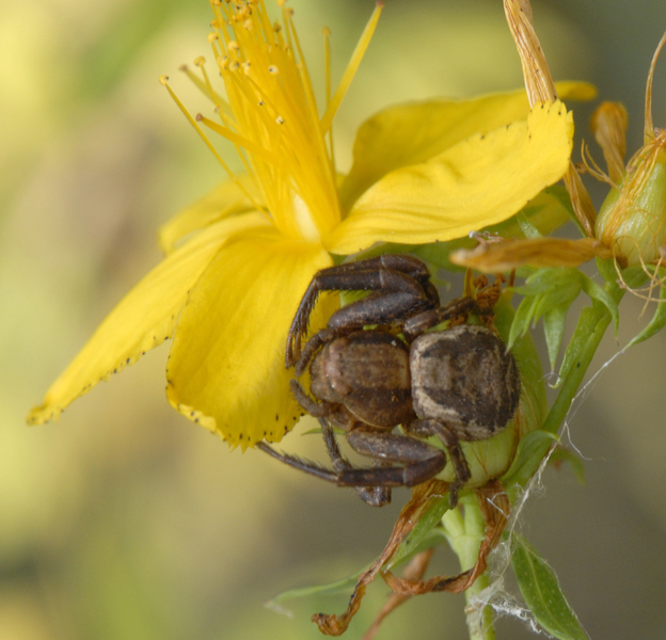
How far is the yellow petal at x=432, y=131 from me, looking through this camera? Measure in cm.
4.0 cm
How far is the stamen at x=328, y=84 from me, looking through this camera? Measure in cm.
3.8 cm
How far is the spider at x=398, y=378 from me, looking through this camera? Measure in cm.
3.2 cm
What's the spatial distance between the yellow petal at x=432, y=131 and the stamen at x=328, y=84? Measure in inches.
0.2 in
